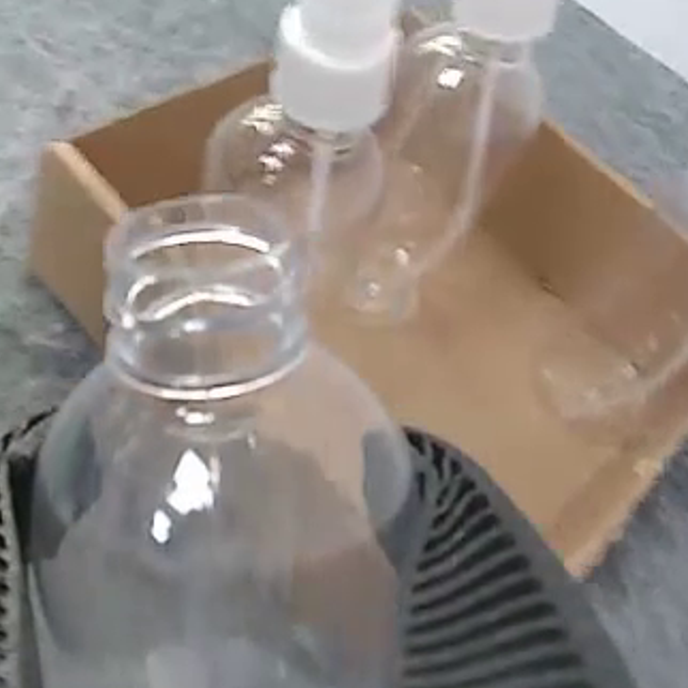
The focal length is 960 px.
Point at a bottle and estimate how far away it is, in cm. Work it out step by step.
Position in the image: (225, 481)
Opposite edges: (37, 474), (411, 474)
Span in pixels = 411 − 37 = 374 px
True span ≈ 4.3 cm
Depth = focal length × true span ÷ span in pixels = 960 × 4.3 ÷ 374 = 11.0 cm
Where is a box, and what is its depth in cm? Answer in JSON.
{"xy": [454, 370], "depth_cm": 35.1}
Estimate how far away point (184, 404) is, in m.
0.10
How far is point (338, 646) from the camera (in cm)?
10.6
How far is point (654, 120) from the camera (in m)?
0.50
